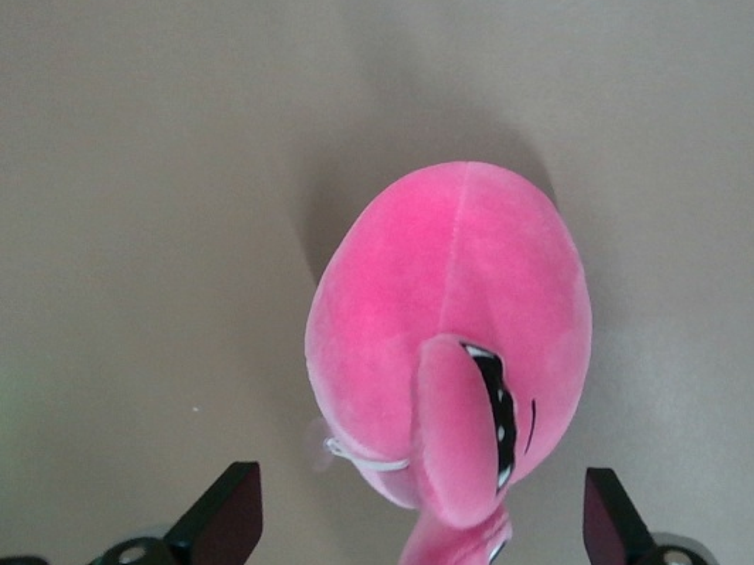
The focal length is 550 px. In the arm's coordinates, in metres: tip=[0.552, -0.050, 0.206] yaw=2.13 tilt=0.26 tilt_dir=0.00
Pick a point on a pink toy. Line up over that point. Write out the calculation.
Pink toy: at (440, 390)
Spot straight below the gripper: (425, 494)
Error right in the image ~ 0.004 m
Error up in the image ~ 0.031 m
Image right, in the arm's axes = (cos(yaw), sin(yaw)) = (cos(2.13), sin(2.13)) = (-0.531, 0.848)
Image up, in the arm's axes = (-sin(yaw), cos(yaw)) = (-0.848, -0.531)
Move = error right * image right + error up * image up = 0.004 * (-0.531, 0.848) + 0.031 * (-0.848, -0.531) = (-0.028, -0.013) m
New position = tip + move = (0.552, -0.050) + (-0.028, -0.013) = (0.524, -0.063) m
Distance to move = sqrt((-0.028)**2 + (-0.013)**2) = 0.031 m
Lined up to begin with (within 0.02 m)? 0.031 >= 0.02, so no
